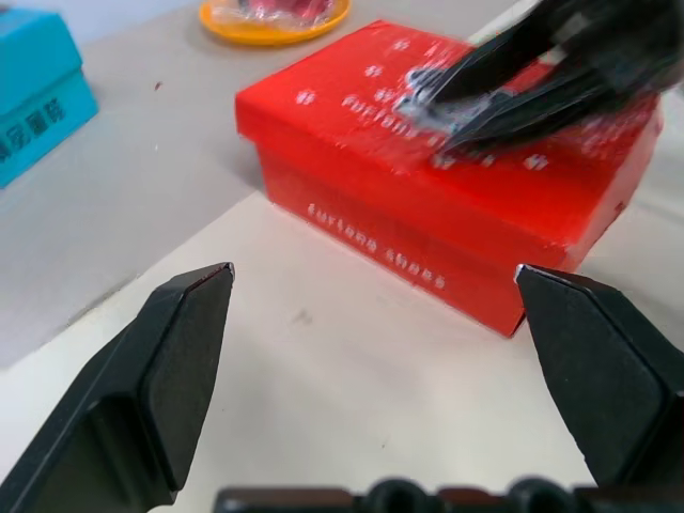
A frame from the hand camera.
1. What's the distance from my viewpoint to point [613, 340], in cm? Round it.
Approximately 7 cm
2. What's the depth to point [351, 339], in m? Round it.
Approximately 0.23 m
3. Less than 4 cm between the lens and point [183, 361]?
No
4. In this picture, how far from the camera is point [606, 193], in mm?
Approximately 188 mm
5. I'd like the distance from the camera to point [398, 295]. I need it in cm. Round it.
Approximately 25 cm
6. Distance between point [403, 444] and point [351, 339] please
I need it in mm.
Approximately 61 mm
